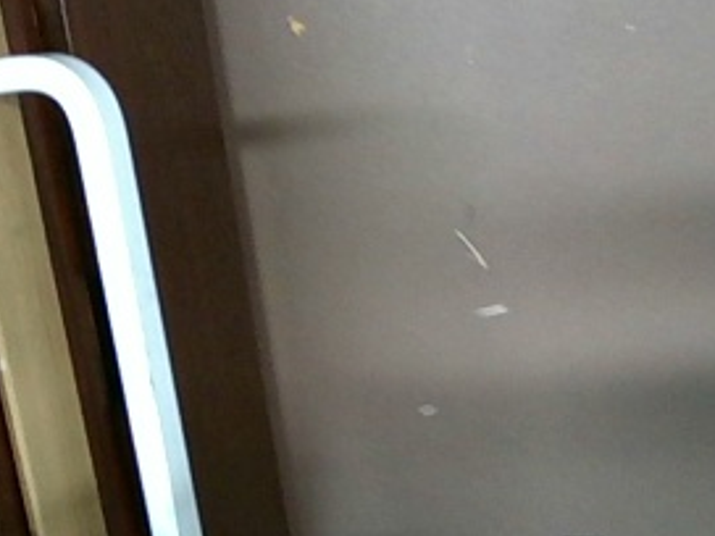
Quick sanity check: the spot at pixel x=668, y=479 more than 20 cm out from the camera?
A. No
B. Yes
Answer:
B.
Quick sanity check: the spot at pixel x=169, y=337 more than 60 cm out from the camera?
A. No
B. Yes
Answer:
A.
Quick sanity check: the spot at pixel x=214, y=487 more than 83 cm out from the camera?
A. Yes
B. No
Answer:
B.
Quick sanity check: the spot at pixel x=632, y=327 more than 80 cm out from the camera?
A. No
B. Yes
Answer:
A.
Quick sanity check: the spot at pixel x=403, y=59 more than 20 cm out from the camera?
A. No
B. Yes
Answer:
B.
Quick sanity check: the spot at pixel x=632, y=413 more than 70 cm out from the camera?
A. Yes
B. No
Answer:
B.
